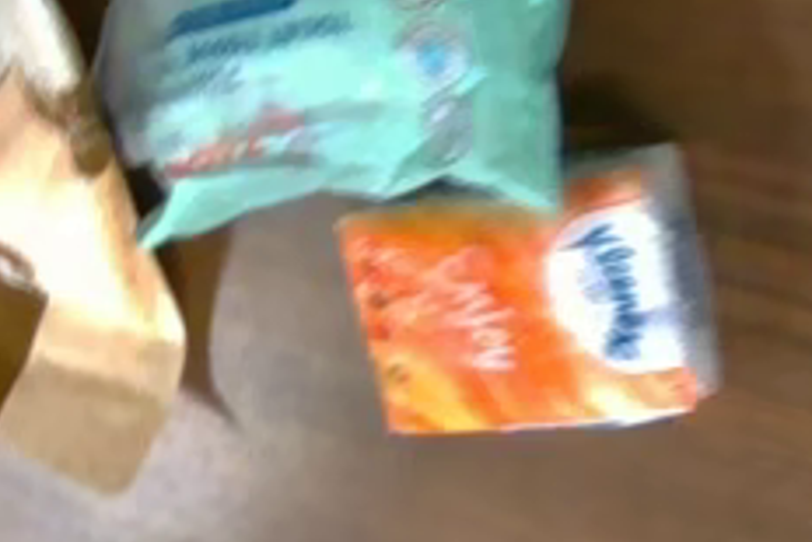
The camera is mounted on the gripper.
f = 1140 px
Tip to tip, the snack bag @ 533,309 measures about 0.077 m.
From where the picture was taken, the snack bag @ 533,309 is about 0.234 m away.
